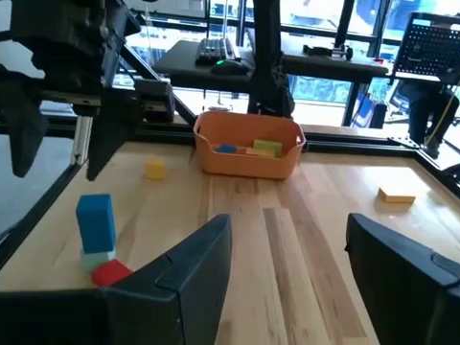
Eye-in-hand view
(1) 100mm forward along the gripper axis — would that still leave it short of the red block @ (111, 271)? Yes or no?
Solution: Yes
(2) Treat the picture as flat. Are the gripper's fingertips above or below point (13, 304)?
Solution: Above
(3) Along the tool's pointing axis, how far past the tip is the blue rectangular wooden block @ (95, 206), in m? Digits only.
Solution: 0.197
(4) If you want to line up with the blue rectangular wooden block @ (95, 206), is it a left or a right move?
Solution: left
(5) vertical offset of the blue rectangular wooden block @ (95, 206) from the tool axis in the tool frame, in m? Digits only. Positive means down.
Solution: 0.092
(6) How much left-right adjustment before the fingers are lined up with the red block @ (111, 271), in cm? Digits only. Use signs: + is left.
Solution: 18.2
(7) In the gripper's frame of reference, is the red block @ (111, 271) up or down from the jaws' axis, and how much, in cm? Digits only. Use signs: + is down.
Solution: 17.1
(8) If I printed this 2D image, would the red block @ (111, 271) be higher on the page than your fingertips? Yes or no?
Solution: No
